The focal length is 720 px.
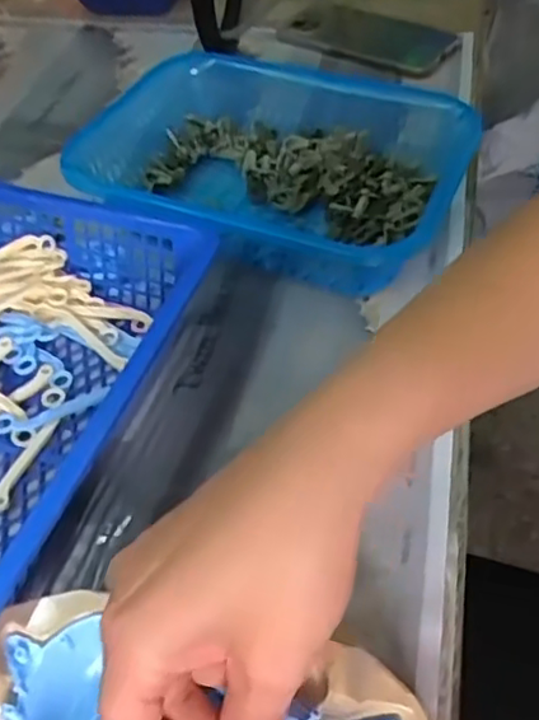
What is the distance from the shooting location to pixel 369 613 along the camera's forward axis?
1.106ft

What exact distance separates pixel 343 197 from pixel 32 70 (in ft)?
1.275

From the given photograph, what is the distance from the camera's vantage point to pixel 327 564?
8.58 inches

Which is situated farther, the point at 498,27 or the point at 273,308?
the point at 498,27

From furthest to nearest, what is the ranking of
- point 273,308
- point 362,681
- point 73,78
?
point 73,78 → point 273,308 → point 362,681

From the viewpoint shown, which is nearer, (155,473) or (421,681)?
(421,681)

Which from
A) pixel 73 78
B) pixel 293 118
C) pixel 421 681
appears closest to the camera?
pixel 421 681

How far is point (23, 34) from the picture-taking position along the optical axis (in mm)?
759

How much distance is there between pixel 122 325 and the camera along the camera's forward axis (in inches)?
18.20

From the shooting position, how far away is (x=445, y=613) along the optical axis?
0.333 m

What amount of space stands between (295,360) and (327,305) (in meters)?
0.045

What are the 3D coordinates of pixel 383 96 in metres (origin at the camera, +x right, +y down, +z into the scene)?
(0.081, -0.189, 0.514)

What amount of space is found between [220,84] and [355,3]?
0.268 metres

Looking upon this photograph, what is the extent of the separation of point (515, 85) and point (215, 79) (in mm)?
813

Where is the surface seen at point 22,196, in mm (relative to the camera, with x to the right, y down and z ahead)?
(-156, -103, 461)

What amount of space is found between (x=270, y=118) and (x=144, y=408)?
26.7 cm

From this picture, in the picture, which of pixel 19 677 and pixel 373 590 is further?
pixel 373 590

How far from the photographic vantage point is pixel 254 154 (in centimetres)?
53.5

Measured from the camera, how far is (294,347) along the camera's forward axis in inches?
17.48

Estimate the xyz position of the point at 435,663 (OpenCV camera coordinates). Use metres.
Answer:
(0.074, 0.135, 0.321)

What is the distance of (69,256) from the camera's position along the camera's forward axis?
1.559 ft

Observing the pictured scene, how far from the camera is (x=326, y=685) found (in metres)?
0.265

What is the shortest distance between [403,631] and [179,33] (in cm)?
57.6
